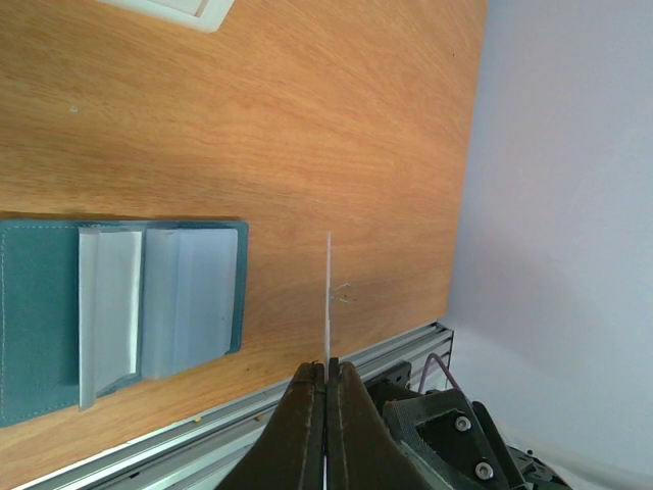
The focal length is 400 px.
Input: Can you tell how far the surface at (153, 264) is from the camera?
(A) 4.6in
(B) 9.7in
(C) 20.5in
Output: B
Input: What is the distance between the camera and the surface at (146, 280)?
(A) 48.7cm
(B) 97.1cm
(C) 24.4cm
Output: C
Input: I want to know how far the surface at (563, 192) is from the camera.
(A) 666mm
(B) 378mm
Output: A
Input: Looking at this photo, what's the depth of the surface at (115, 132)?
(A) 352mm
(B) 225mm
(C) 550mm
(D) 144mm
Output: B
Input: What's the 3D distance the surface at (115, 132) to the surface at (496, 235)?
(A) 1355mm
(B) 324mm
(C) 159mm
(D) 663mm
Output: D
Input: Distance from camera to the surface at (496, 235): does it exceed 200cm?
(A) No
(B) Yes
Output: A
